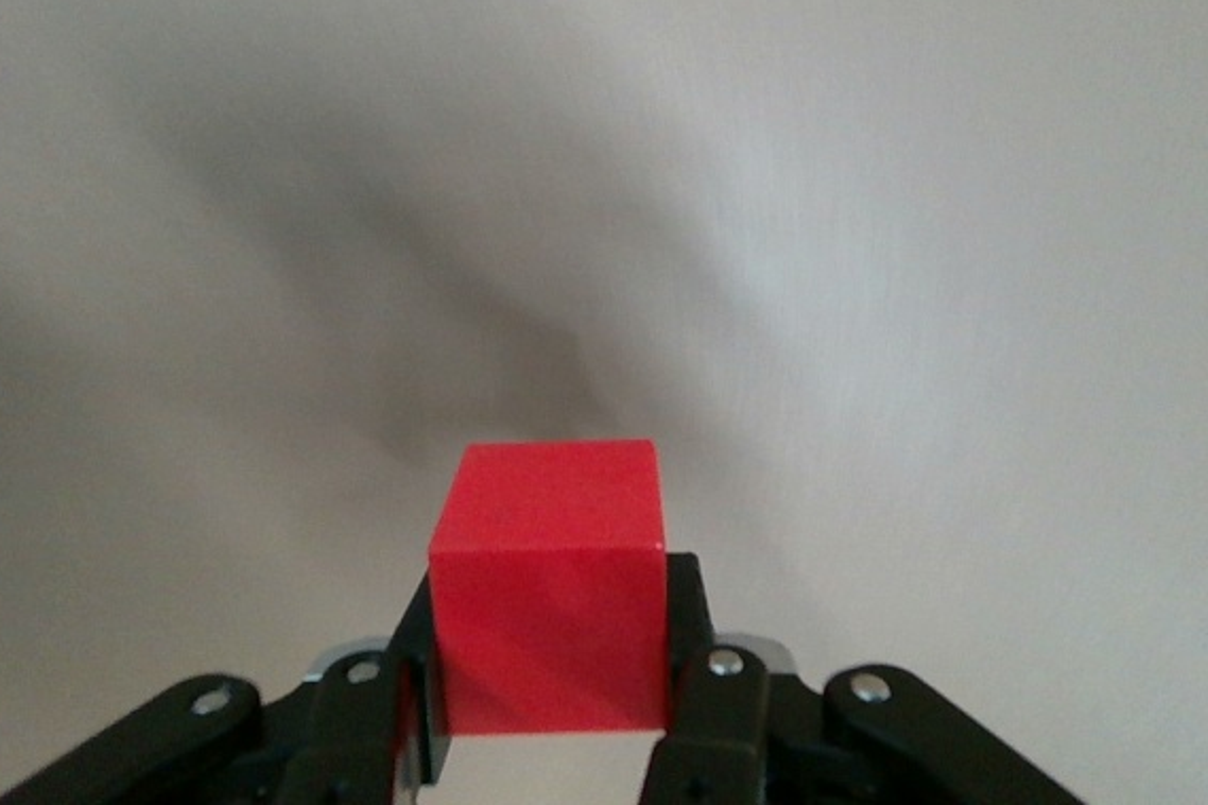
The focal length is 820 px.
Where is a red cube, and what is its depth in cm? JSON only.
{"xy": [550, 538], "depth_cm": 12.1}
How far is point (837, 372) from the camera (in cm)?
21.3
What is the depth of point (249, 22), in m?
0.205
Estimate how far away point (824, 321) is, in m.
0.211
